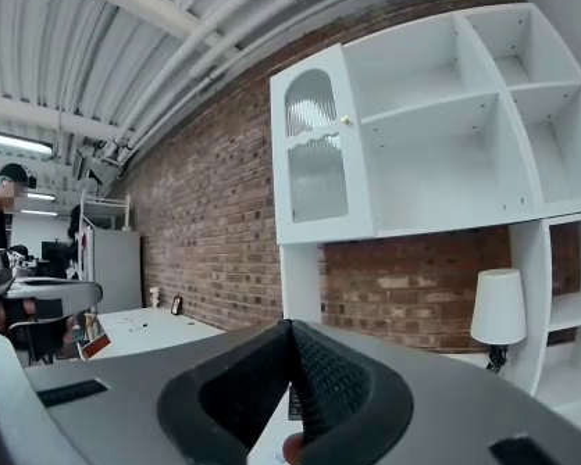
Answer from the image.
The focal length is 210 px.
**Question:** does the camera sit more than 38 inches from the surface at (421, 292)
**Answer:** nope

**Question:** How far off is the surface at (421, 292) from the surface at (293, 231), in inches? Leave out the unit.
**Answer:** 20.3

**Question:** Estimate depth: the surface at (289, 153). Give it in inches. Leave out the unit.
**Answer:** 24.9

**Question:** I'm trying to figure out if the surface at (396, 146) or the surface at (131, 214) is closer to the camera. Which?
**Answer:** surface at (396, 146)

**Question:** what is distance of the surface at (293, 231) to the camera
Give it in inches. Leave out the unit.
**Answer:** 24.2

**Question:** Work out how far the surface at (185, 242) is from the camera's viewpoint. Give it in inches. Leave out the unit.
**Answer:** 60.3

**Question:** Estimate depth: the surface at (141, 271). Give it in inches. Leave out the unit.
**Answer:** 82.3

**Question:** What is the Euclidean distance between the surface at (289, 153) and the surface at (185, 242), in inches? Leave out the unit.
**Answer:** 49.2

